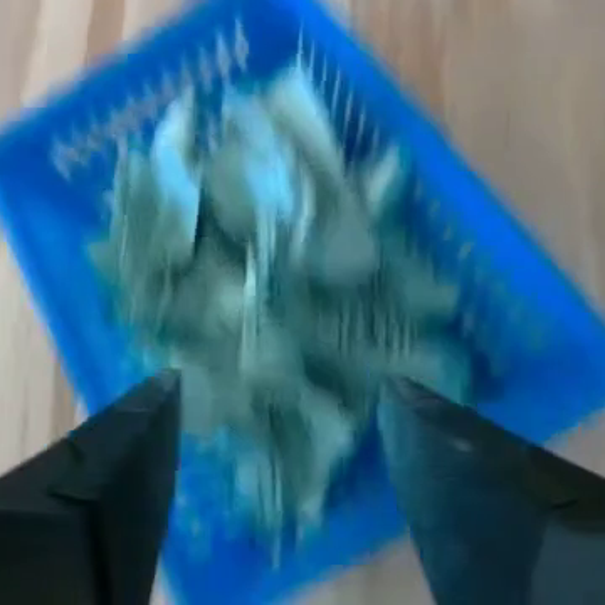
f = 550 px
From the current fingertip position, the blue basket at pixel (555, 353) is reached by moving 7 cm right, 0 cm up and 2 cm forward.
